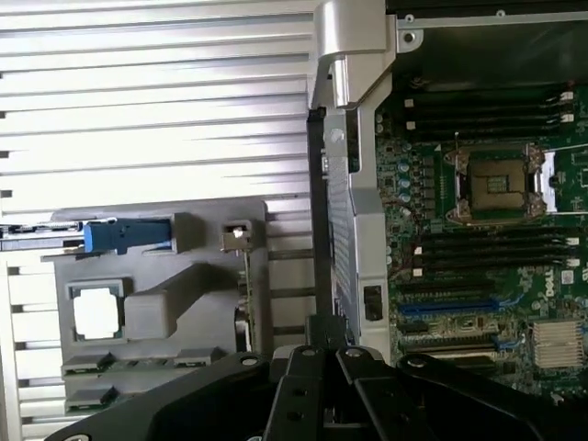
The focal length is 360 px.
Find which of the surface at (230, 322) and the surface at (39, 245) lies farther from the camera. The surface at (230, 322).
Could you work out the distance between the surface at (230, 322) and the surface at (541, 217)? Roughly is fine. 32cm.
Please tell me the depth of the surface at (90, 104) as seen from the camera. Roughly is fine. 36cm.
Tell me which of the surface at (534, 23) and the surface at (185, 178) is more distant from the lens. The surface at (185, 178).
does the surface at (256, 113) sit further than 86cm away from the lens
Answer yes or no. No.
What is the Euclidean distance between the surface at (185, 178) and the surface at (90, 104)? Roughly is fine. 12cm.
